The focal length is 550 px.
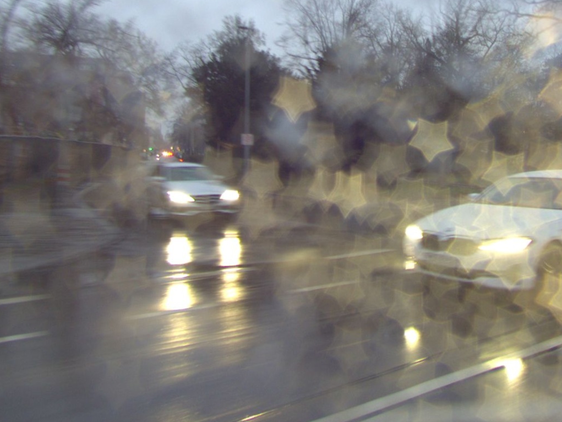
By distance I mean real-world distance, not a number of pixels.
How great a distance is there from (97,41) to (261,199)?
1465 centimetres

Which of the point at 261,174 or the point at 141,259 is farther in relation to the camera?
the point at 261,174

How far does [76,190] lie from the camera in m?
23.2

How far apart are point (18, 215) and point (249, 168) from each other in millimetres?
18568

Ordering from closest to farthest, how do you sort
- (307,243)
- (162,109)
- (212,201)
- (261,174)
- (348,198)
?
(307,243)
(212,201)
(348,198)
(261,174)
(162,109)

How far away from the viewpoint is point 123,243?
10.4m

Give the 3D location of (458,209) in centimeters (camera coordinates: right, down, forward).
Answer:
(237, -3, 720)

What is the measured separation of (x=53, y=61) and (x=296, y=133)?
1541 cm

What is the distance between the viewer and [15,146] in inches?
895

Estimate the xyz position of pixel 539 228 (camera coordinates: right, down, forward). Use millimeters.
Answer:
(2952, 187, 6121)

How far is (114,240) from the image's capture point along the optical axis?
422 inches

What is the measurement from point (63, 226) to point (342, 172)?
16.7 meters

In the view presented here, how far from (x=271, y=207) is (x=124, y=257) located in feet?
67.4

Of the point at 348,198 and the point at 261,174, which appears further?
the point at 261,174

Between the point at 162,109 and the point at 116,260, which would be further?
the point at 162,109

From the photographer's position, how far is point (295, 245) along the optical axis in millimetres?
10105

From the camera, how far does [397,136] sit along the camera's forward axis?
119 ft

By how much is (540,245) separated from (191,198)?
32.0 ft

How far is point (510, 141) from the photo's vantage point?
187ft

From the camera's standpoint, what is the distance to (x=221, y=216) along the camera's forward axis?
48.2 ft

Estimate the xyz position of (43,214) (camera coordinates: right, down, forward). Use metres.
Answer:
(-6.21, 0.06, 14.70)

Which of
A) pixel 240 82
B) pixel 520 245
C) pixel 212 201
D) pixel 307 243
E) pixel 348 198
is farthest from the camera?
pixel 240 82

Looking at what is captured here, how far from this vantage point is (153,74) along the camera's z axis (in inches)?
2483
